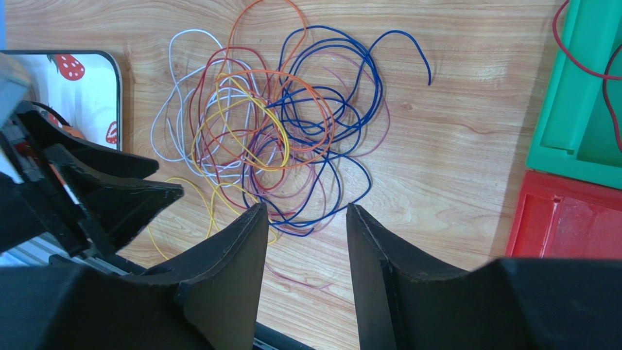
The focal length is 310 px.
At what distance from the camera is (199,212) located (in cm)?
38.5

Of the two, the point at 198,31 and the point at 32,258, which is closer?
the point at 198,31

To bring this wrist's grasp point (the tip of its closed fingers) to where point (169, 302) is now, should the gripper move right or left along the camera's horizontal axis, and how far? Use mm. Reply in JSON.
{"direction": "left", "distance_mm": 21}

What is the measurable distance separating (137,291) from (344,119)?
264 millimetres

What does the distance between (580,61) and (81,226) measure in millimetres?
350

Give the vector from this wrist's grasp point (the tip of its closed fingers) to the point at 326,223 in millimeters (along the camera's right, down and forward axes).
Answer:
(20, 32, 162)

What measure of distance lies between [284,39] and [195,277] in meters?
0.290

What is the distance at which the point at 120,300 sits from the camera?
40mm

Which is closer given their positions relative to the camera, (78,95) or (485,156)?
(485,156)

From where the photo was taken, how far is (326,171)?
1.001 feet

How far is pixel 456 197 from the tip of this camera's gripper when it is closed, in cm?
16.4

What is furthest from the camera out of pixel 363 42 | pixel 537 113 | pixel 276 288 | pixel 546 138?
pixel 276 288

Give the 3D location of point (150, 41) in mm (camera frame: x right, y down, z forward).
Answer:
(-197, -167, 392)

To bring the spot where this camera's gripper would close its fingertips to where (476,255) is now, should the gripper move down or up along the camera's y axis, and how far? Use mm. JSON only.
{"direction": "down", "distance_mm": 50}

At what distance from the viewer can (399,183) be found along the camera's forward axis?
0.908ft

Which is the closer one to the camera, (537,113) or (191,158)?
(537,113)

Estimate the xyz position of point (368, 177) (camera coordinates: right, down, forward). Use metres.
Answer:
(0.056, 0.003, 0.288)

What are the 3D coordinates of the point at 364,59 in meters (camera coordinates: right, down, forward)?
(0.051, -0.102, 0.277)

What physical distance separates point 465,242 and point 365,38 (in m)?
0.195

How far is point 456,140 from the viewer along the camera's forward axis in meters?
0.253

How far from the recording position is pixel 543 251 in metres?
0.200

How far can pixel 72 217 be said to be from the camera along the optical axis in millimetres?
226

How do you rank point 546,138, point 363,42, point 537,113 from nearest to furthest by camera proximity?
point 546,138
point 537,113
point 363,42

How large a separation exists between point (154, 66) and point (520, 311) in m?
0.446

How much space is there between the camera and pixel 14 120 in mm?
210

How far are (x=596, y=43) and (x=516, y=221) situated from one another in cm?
11.5

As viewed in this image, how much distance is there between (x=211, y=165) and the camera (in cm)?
36.8
